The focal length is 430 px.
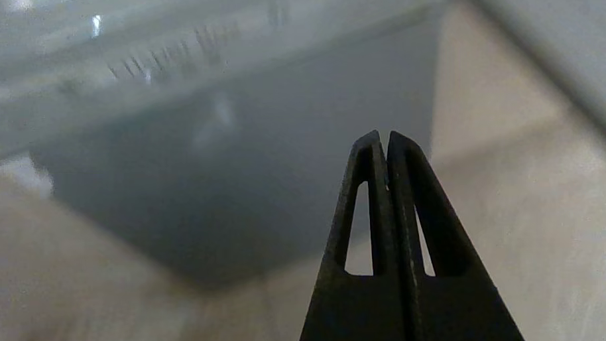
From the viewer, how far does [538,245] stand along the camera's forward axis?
102.0 cm

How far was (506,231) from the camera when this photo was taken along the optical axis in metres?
1.056

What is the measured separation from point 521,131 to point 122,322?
1.216 metres

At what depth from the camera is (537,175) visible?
110.4 cm

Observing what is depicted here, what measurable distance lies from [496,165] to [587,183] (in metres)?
0.236

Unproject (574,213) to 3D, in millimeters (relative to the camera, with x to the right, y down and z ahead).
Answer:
(702, 112, 1034)

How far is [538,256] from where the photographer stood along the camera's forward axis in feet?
3.304

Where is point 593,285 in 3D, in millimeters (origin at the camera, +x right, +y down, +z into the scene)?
(687, 274, 945)

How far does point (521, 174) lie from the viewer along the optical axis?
1.117m

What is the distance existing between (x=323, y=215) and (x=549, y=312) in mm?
575

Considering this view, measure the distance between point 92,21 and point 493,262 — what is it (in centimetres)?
96.7

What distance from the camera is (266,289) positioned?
1136 millimetres

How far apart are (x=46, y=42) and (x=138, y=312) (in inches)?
34.43

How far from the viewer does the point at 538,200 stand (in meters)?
1.072

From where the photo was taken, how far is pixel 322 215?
39.87 inches

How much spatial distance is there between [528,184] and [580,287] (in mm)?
286

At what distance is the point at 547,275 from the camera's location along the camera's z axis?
982mm

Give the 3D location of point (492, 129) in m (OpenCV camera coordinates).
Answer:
(0.555, -0.121, 1.198)
